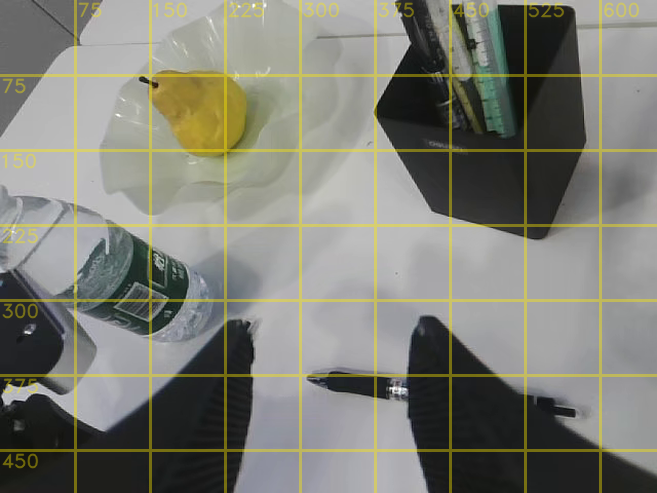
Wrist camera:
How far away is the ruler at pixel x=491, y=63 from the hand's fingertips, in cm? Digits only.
19.0
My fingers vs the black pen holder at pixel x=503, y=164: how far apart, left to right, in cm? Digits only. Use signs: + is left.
-8.2
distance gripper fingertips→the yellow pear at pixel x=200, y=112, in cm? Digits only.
33.0
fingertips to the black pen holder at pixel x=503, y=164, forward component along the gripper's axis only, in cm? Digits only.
11.7
